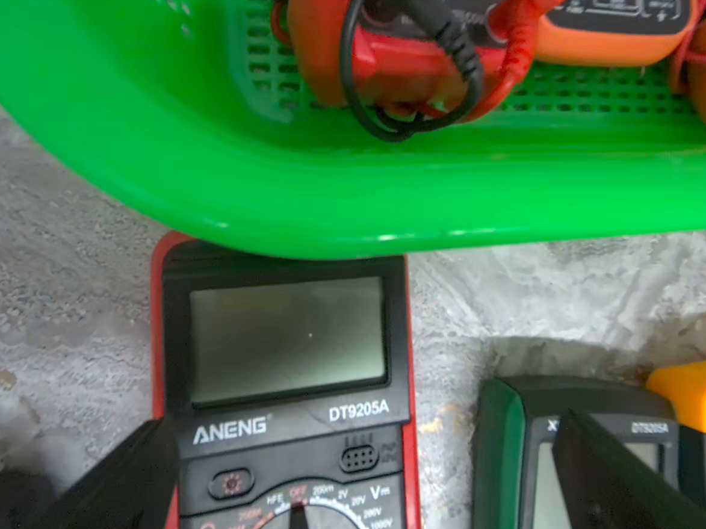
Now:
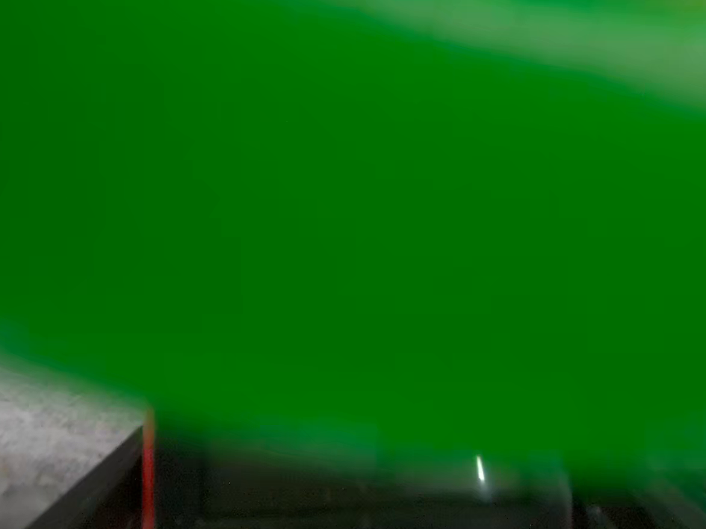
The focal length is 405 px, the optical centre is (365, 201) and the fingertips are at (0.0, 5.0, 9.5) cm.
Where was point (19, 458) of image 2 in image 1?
[47, 410]
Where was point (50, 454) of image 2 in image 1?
[71, 404]
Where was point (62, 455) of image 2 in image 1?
[80, 404]
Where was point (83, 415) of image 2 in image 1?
[95, 375]
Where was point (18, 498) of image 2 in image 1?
[46, 438]
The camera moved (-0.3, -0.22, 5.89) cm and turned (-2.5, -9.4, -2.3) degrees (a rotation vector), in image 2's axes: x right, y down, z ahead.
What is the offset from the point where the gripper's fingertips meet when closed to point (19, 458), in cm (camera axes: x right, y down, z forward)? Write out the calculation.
Match in image 1: (47, 410)
Lens distortion: small
Without the rotation = (47, 410) rotated by (2.5, 9.4, 2.3) degrees = (141, 358)
Parallax in x = 141 - 19 = 122 px
Pixels from centre = 141 - 365 = -224 px
Depth = (focal length × move right - pixels from centre × move ahead) / parallax = (405 × (-0.3) - (-224) × 5.89) / 122 = (-121.5 - (-1319.36)) / 122 = 1197.86 / 122 = 9.8 cm
Right of the camera ≈ -8.4 cm
Down from the camera ≈ 5.9 cm
From the fingertips = (right, down, depth) - fingertips = (-8.4, 5.9, 9.8) - (0.0, 5.0, 9.5) = (-8.4, 0.9, 0.3) cm
Is that point where the fingertips would close? no
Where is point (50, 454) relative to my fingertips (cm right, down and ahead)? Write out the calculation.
Match in image 1: (71, 404)
Lens distortion: small
Without the rotation = (71, 404) rotated by (2.5, 9.4, 2.3) degrees = (160, 355)
Parallax in x = 160 - 50 = 110 px
Pixels from centre = 160 - 365 = -205 px
Depth = (focal length × move right - pixels from centre × move ahead) / parallax = (405 × (-0.3) - (-205) × 5.89) / 110 = (-121.5 - (-1207.45)) / 110 = 1085.95 / 110 = 9.9 cm
Right of the camera ≈ -7.7 cm
Down from the camera ≈ 5.8 cm
From the fingertips = (right, down, depth) - fingertips = (-7.7, 5.8, 9.9) - (0.0, 5.0, 9.5) = (-7.7, 0.8, 0.4) cm
Is that point where the fingertips would close? no
